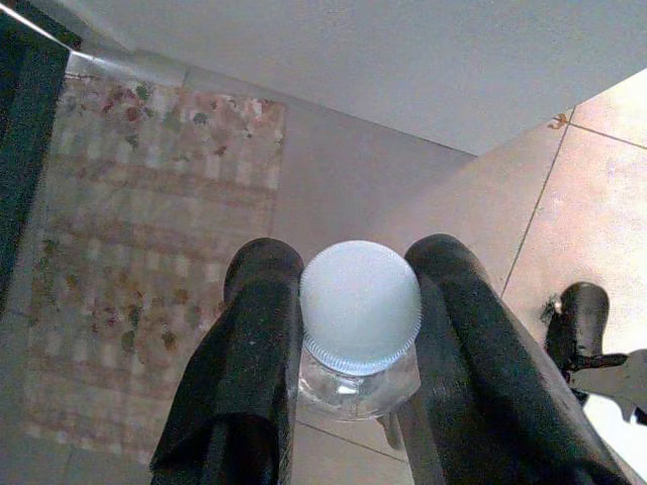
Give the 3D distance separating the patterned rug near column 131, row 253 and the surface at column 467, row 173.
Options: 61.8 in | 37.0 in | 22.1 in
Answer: 22.1 in
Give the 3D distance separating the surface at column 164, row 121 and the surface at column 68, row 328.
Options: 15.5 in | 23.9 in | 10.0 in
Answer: 15.5 in
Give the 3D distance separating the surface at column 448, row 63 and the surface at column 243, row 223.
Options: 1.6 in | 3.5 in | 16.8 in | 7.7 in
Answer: 16.8 in
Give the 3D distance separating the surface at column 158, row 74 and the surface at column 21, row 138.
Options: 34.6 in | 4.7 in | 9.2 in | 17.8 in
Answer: 9.2 in
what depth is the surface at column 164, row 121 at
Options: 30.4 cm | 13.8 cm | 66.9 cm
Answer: 66.9 cm
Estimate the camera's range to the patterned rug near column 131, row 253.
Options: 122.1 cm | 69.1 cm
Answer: 69.1 cm
